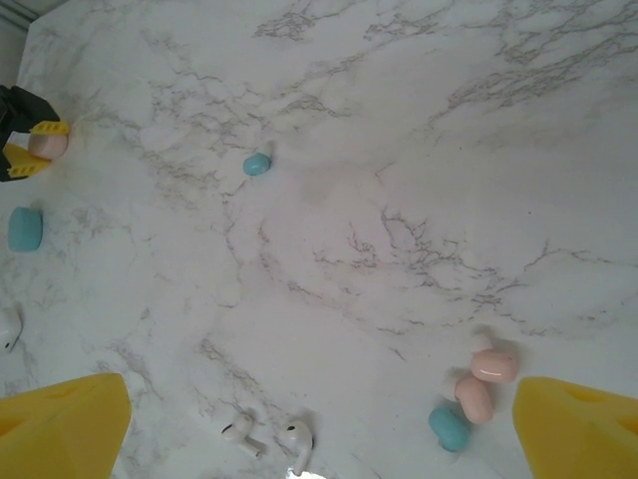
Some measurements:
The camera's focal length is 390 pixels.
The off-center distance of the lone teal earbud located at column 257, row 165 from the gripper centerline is 5.0 cm to the left.
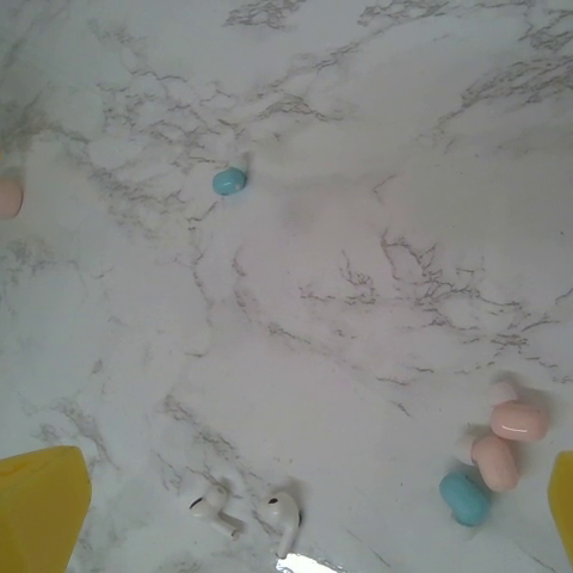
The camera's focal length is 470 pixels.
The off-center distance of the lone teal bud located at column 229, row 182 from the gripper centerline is 5.7 cm to the left.
